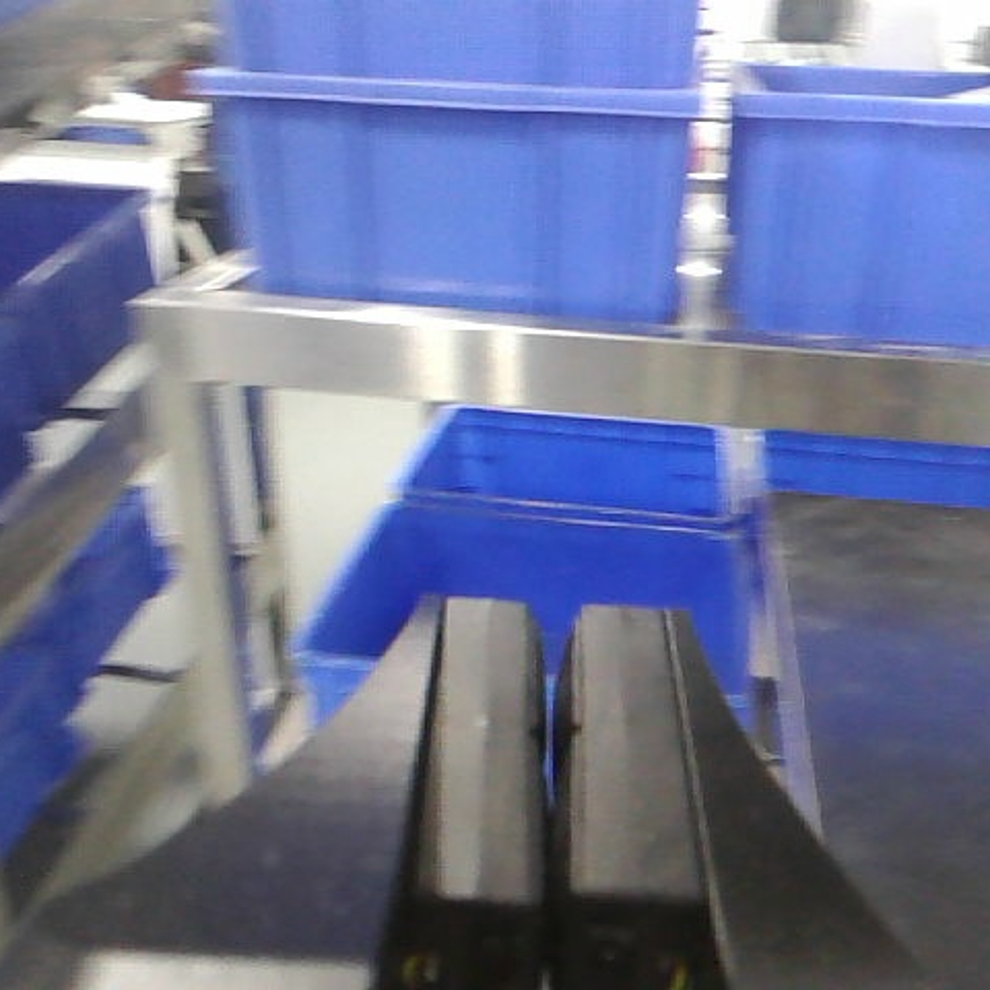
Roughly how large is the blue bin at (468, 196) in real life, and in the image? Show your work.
True size ≈ 31.4 cm
Endpoints: (235, 187), (680, 206)
Apparent size = √((680 − 235)² + (206 − 187)²) = 445 px
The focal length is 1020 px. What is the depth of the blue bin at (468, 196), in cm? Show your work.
Distance from the camera = focal length × true size / apparent size = 1020 × 31.4 / 445 = 72.0 cm
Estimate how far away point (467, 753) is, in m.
0.090
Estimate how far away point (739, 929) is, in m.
0.068
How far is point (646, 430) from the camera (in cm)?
145.7
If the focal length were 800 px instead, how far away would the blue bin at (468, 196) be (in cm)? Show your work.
Distance from the camera = focal length × true size / apparent size = 800 × 31.4 / 445 = 56.4 cm
